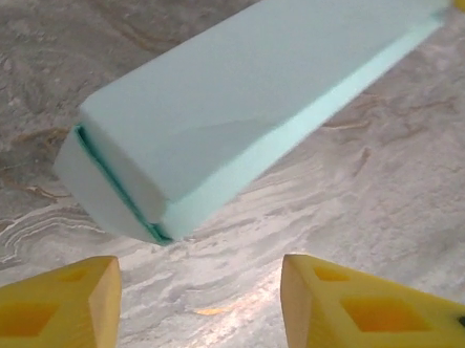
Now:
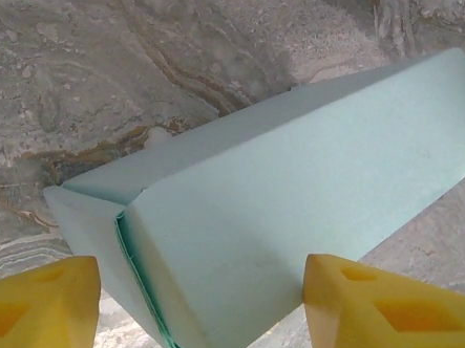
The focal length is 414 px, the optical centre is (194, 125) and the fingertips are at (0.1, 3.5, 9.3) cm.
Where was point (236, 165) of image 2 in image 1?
[171, 67]
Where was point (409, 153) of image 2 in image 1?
[349, 19]
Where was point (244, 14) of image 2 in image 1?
out of view
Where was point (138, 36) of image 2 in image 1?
[102, 14]
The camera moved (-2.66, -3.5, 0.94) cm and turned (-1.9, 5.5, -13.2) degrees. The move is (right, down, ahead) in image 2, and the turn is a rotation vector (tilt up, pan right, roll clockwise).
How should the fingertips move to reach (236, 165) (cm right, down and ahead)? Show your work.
In image 1: (171, 67)
Lens distortion: small
With the camera's turn undone = (171, 67) rotated by (1.9, -5.5, 13.2) degrees = (147, 44)
Disparity in y = 44 - 165 = -121 px
Pixels from centre = 44 - 125 = -81 px
Depth = (focal length × move down - pixels from centre × move ahead) / disparity = (414 × (-3.5) - (-81) × 0.94) / (-121) = (-1449 - (-76.14)) / (-121) = -1372.86 / (-121) = 11.3 cm
Right of the camera = (x - centre x) × depth / focal length = (236 - 194) × 11.3 / 414 = 1.1 cm
Down from the camera = (y - centre y) × depth / focal length = (165 - 125) × 11.3 / 414 = 1.1 cm
Offset = (right, down, depth) - fingertips = (1.1, 1.1, 11.3) - (0.1, 3.5, 9.3) = (1.0, -2.4, 2.0) cm
Is that point where the fingertips would close? no
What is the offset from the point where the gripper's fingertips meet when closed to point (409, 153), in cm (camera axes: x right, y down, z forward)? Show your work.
In image 1: (349, 19)
Lens distortion: small
With the camera's turn undone = (349, 19) rotated by (1.9, -5.5, 13.2) degrees = (327, 41)
Disparity in y = 41 - 153 = -112 px
Pixels from centre = 41 - 125 = -84 px
Depth = (focal length × move down - pixels from centre × move ahead) / disparity = (414 × (-3.5) - (-84) × 0.94) / (-112) = (-1449 - (-78.96)) / (-112) = -1370.04 / (-112) = 12.2 cm
Right of the camera = (x - centre x) × depth / focal length = (409 - 194) × 12.2 / 414 = 6.3 cm
Down from the camera = (y - centre y) × depth / focal length = (153 - 125) × 12.2 / 414 = 0.8 cm
Offset = (right, down, depth) - fingertips = (6.3, 0.8, 12.2) - (0.1, 3.5, 9.3) = (6.2, -2.7, 2.9) cm
Is that point where the fingertips would close? no
